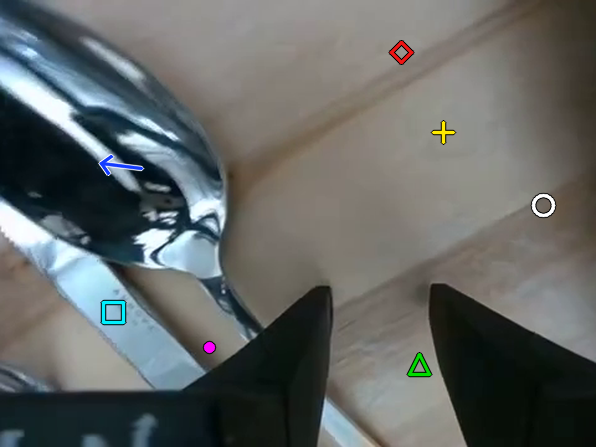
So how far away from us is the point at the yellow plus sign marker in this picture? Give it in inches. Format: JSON {"estimate_in": 3.5}
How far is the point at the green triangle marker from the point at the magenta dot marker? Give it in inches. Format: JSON {"estimate_in": 2.3}
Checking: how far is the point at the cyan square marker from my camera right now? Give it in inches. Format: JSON {"estimate_in": 4.3}
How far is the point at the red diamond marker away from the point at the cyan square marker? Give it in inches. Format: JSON {"estimate_in": 3.7}
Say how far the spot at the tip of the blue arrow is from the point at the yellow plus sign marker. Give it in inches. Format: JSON {"estimate_in": 3.0}
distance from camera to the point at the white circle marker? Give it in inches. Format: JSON {"estimate_in": 3.6}
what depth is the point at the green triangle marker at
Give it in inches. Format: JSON {"estimate_in": 4.3}
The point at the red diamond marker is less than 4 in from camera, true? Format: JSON {"estimate": true}
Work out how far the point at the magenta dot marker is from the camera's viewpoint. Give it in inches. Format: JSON {"estimate_in": 4.4}
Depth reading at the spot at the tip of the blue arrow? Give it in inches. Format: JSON {"estimate_in": 3.7}
